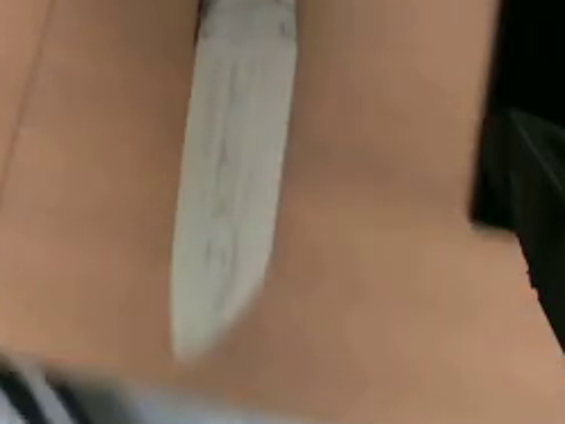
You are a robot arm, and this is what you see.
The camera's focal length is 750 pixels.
Estimate depth: the knife near (242, 121).
(1) 6.0 in
(2) 12.5 in
(3) 4.2 in
(4) 8.7 in
2
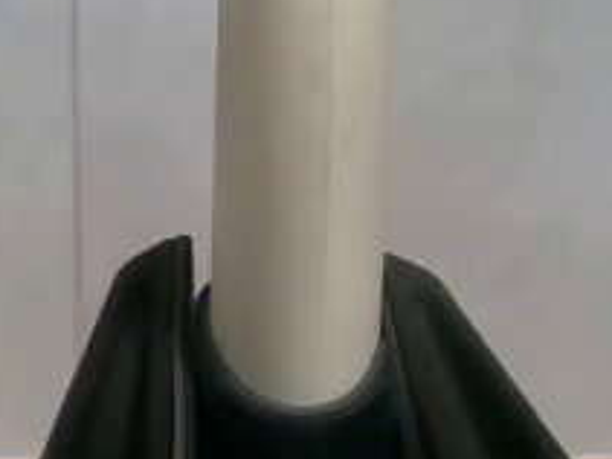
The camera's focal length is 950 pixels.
Estimate depth: the point at (94, 108).
(1) 23.3 in
(2) 34.8 in
1
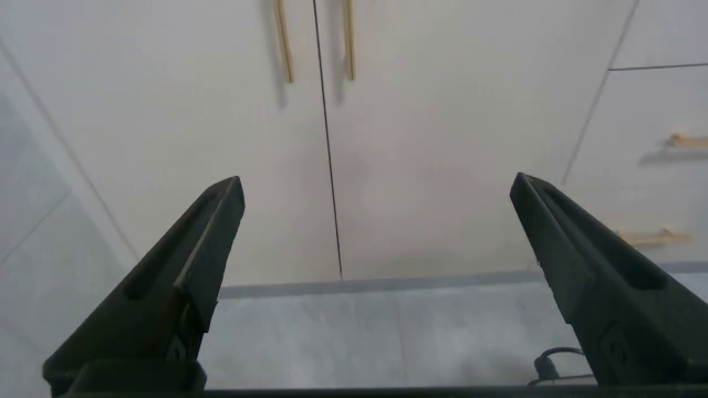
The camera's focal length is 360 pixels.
Estimate depth: the cupboard doors near (444, 100).
(1) 11.8 in
(2) 20.7 in
(3) 63.8 in
(4) 36.3 in
2
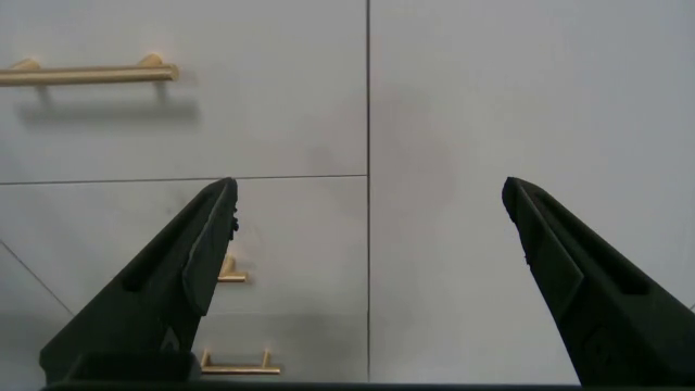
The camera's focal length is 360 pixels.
Estimate depth: the point at (21, 150).
(1) 12.4 in
(2) 7.6 in
1
